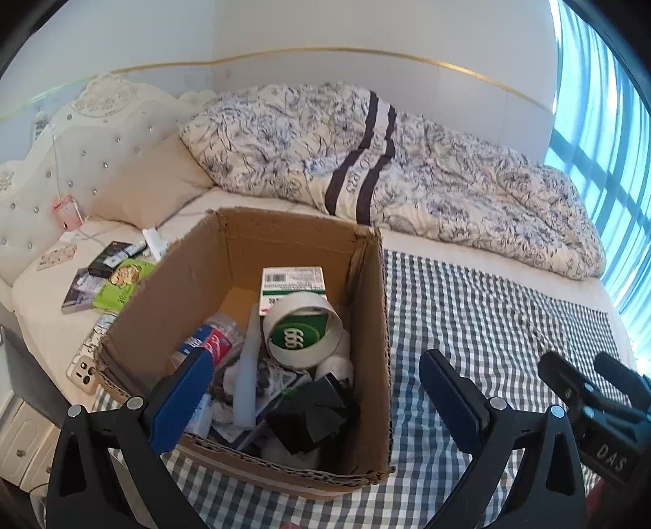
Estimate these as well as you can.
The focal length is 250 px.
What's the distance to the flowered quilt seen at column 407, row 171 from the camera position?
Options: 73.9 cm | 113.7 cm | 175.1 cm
73.9 cm
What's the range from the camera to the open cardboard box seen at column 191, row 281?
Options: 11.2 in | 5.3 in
11.2 in
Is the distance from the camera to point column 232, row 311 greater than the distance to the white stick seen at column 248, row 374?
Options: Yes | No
Yes
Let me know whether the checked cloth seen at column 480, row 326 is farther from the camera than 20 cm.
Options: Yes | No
Yes
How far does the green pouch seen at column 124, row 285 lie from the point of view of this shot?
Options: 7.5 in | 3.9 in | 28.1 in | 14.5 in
14.5 in
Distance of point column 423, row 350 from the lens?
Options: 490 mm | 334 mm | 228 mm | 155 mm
334 mm
